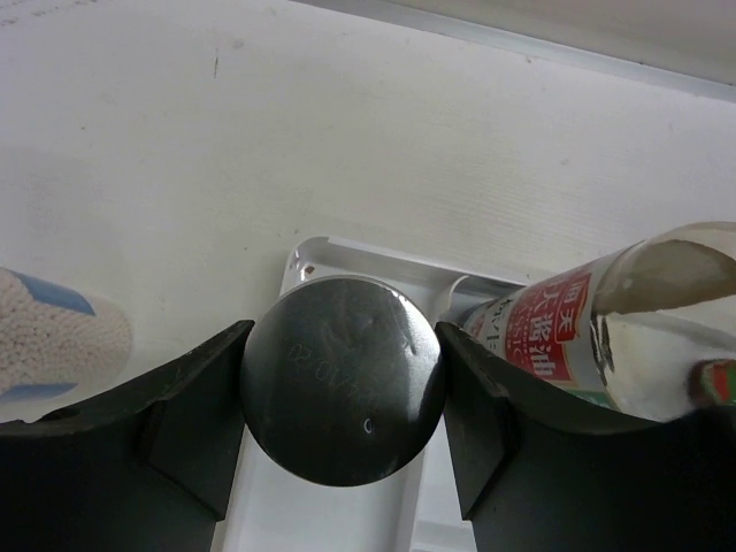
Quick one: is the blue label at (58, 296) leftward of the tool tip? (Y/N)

Y

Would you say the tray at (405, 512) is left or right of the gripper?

For the tray at (405, 512), it's right.

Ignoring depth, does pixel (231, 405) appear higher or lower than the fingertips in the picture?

In the picture, pixel (231, 405) appears lower than the fingertips.

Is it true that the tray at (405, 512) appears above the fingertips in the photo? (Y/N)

N.

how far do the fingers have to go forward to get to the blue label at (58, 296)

Around 4.4 centimeters to go.

